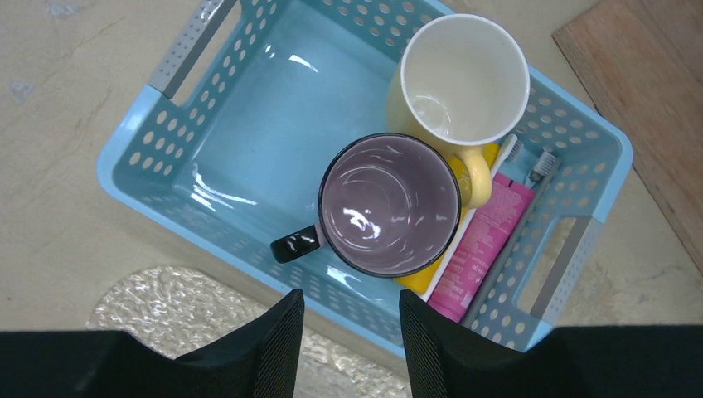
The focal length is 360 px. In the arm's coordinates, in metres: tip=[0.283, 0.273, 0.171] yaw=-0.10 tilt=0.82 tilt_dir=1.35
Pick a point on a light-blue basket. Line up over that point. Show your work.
Light-blue basket: at (213, 162)
Going straight down, the gripper lands at: (327, 261)
Offset right in the picture ≈ -0.092 m
Offset up in the picture ≈ 0.081 m
Picture right, in the arm's axes = (cos(yaw), sin(yaw)) = (cos(-0.10), sin(-0.10)) = (0.995, -0.100)
Picture up, in the arm's axes = (-sin(yaw), cos(yaw)) = (0.100, 0.995)
Move = offset right × picture right + offset up × picture up = -0.092 × (0.995, -0.100) + 0.081 × (0.100, 0.995) = (-0.083, 0.090) m
Goal = tip + move = (0.283, 0.273) + (-0.083, 0.090) = (0.200, 0.363) m
Length of the move = √((-0.083)² + 0.090²) = 0.122 m
Already lined up (within 0.02 m)? 0.122 ≥ 0.02, so no
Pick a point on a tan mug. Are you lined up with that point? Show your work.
Tan mug: at (460, 84)
Going straight down, the gripper lands at: (327, 261)
Offset right in the picture ≈ 0.089 m
Offset up in the picture ≈ 0.127 m
Picture right, in the arm's axes = (cos(yaw), sin(yaw)) = (cos(-0.10), sin(-0.10)) = (0.995, -0.100)
Picture up, in the arm's axes = (-sin(yaw), cos(yaw)) = (0.100, 0.995)
Move = offset right × picture right + offset up × picture up = 0.089 × (0.995, -0.100) + 0.127 × (0.100, 0.995) = (0.101, 0.117) m
Goal = tip + move = (0.283, 0.273) + (0.101, 0.117) = (0.384, 0.390) m
Length of the move = √(0.101² + 0.117²) = 0.155 m
Lined up (within 0.02 m)? 0.155 ≥ 0.02, so no
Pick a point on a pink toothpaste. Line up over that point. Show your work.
Pink toothpaste: at (496, 217)
Going straight down, the gripper lands at: (327, 261)
Offset right in the picture ≈ 0.142 m
Offset up in the picture ≈ 0.036 m
Picture right, in the arm's axes = (cos(yaw), sin(yaw)) = (cos(-0.10), sin(-0.10)) = (0.995, -0.100)
Picture up, in the arm's axes = (-sin(yaw), cos(yaw)) = (0.100, 0.995)
Move = offset right × picture right + offset up × picture up = 0.142 × (0.995, -0.100) + 0.036 × (0.100, 0.995) = (0.145, 0.022) m
Goal = tip + move = (0.283, 0.273) + (0.145, 0.022) = (0.428, 0.295) m
Length of the move = √(0.145² + 0.022²) = 0.147 m
Already lined up (within 0.02 m)? 0.147 ≥ 0.02, so no
